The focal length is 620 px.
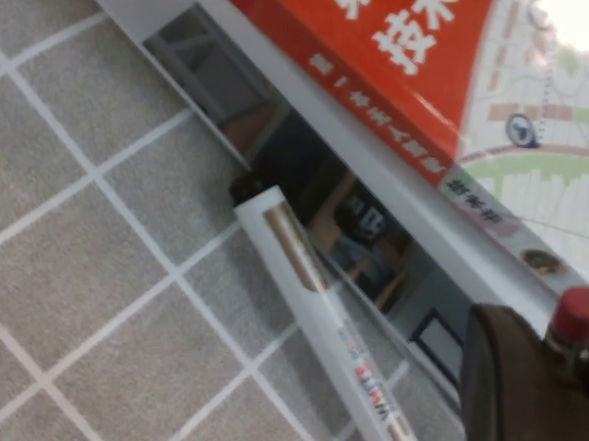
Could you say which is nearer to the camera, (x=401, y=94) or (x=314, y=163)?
(x=401, y=94)

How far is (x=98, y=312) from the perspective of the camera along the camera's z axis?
183 millimetres

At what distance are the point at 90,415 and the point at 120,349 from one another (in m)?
0.02

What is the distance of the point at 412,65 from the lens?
17.6 cm

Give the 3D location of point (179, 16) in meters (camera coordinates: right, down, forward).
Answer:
(-0.038, -0.068, 0.207)

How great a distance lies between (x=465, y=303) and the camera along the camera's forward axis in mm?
234

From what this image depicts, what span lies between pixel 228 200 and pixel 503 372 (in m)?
0.13

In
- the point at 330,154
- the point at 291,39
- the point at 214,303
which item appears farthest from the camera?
the point at 330,154

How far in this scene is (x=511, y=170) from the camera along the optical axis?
18.4 centimetres

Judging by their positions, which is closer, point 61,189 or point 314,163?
point 61,189

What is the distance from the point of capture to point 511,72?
0.621 feet

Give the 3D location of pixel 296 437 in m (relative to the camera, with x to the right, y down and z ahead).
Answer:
(0.000, 0.071, 0.204)

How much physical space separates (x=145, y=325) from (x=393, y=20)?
0.12 meters

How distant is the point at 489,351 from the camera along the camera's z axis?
9.3 cm

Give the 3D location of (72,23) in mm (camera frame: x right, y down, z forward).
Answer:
(-69, -61, 194)

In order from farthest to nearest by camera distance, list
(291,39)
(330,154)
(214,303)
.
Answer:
(330,154) → (214,303) → (291,39)

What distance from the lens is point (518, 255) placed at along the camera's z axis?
0.638ft

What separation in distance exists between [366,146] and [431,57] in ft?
0.10

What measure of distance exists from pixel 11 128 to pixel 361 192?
0.12m

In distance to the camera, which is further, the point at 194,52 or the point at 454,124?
the point at 194,52

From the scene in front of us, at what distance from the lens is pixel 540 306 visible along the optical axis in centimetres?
20.1

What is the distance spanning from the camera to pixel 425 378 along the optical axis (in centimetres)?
22.6

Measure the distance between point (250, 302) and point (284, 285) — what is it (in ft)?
0.04
